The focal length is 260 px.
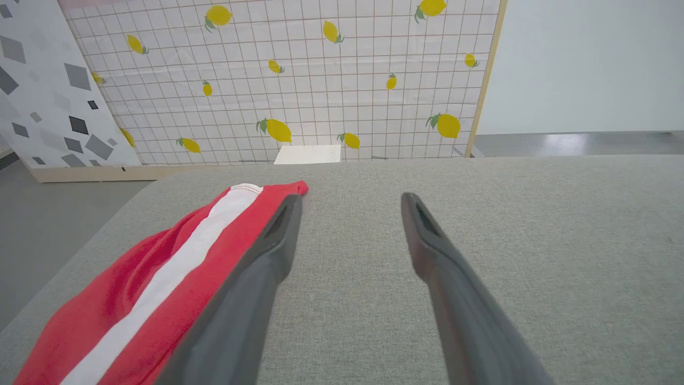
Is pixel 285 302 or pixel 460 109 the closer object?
pixel 285 302

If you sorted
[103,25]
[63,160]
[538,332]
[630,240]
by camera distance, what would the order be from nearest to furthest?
1. [538,332]
2. [630,240]
3. [103,25]
4. [63,160]

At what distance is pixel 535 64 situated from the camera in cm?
91.5

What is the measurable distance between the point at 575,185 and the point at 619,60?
1.001m

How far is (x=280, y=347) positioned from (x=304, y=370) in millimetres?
25

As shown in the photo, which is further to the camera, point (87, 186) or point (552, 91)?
point (87, 186)

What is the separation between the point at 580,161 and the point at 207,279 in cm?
52.6

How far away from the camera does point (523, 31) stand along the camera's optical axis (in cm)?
85.7

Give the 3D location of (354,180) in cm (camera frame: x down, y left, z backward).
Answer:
(-0.3, -2.1, -37.8)

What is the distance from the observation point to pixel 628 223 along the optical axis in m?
0.272

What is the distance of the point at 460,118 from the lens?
2.820 feet

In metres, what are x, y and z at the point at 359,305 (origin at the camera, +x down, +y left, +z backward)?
(0.104, -0.017, -0.221)

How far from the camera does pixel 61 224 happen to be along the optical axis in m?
0.896

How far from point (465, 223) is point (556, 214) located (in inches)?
4.34

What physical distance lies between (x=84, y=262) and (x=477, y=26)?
96.0 cm

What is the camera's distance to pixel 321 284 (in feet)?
0.782

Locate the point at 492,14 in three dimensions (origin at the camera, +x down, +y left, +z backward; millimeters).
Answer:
(-456, -415, -692)

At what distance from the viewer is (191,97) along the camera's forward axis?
0.843 meters

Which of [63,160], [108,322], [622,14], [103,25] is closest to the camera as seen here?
[108,322]

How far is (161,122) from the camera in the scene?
0.899m

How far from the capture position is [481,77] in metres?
0.784

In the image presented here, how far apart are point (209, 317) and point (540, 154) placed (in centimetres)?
140.9
